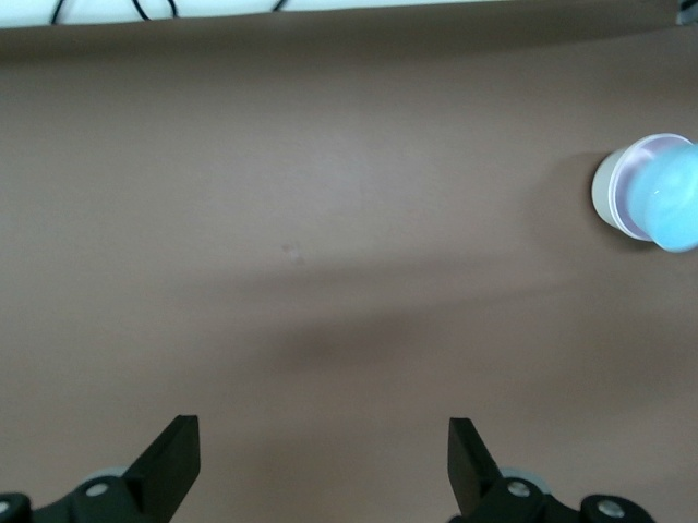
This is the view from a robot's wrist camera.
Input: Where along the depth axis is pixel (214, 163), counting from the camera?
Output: Roughly 19.5 in from the viewpoint.
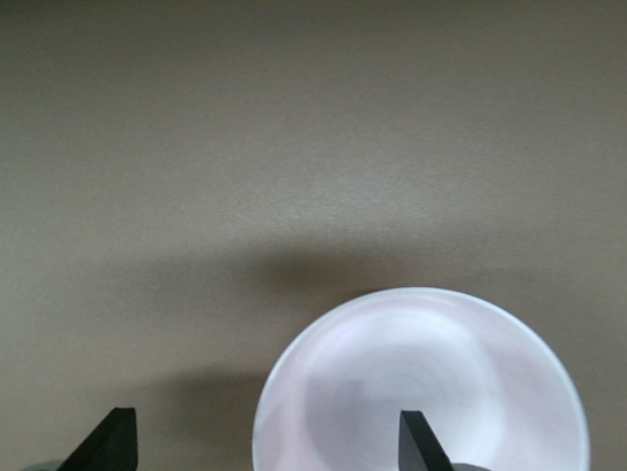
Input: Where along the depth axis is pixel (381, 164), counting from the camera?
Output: Roughly 7.8 in from the viewpoint.
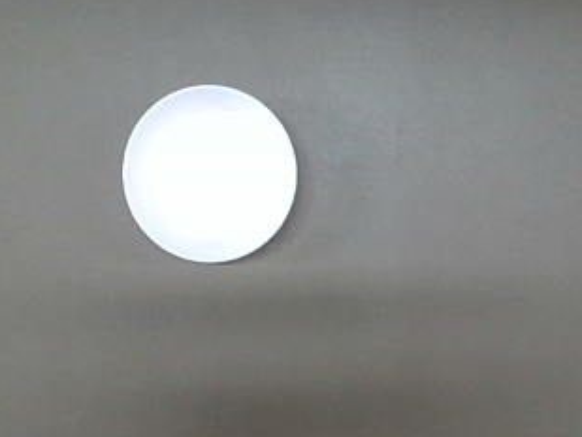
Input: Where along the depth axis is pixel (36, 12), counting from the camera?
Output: Roughly 21.1 in from the viewpoint.
